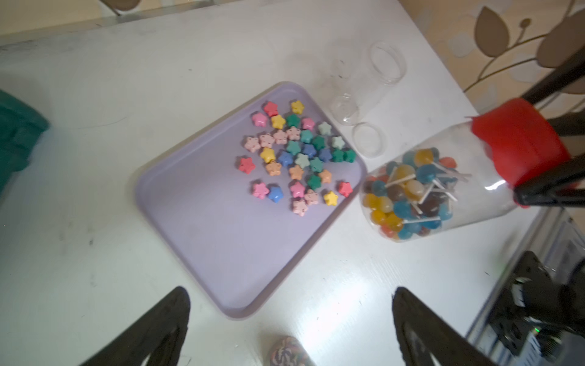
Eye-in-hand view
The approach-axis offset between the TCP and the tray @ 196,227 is 6.1 in.
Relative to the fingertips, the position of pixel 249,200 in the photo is higher.
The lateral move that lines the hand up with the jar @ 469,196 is 5.6 in to the right.
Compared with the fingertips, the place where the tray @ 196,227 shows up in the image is higher.
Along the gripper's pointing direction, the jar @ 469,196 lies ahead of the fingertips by 3.1 in.
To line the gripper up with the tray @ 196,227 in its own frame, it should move 5.0 in to the left and 3.4 in down.
